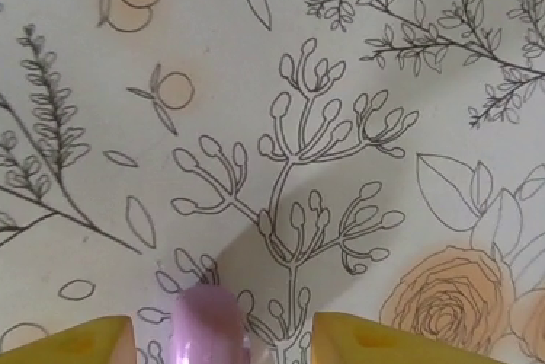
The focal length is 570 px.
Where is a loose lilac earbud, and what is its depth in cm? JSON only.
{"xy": [205, 343], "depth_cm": 10.6}
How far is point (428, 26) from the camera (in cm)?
11.9
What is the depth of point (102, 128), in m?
0.102
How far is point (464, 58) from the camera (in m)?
0.123
